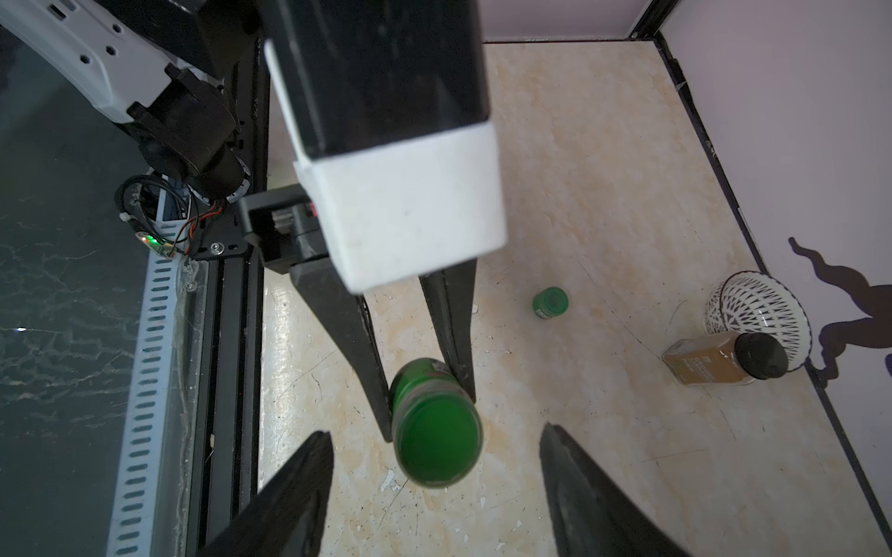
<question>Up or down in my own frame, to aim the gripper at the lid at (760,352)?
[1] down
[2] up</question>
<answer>[1] down</answer>
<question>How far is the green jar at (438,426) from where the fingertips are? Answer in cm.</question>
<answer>2.1 centimeters</answer>
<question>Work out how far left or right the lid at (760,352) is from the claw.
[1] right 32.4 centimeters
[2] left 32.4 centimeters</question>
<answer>[1] right 32.4 centimeters</answer>
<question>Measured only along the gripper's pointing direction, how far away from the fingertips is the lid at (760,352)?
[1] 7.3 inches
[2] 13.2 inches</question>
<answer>[1] 7.3 inches</answer>
